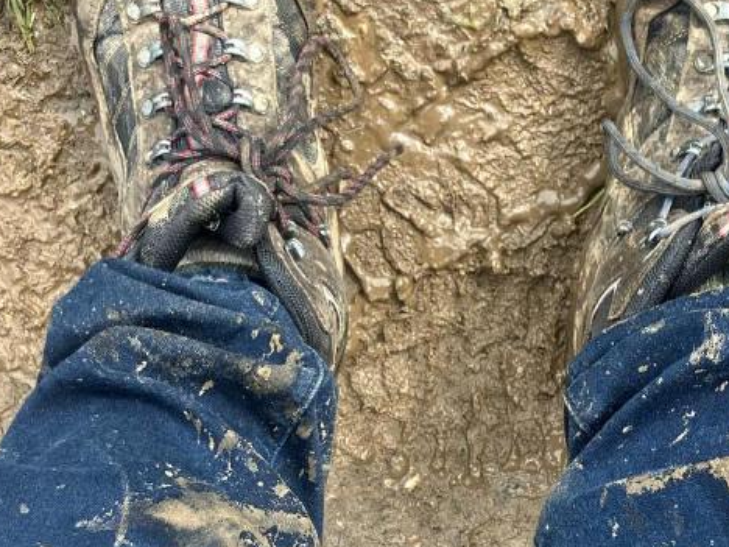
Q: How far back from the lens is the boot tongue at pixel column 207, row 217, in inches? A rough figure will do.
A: 25
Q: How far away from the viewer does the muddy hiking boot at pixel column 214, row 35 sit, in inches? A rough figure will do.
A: 28
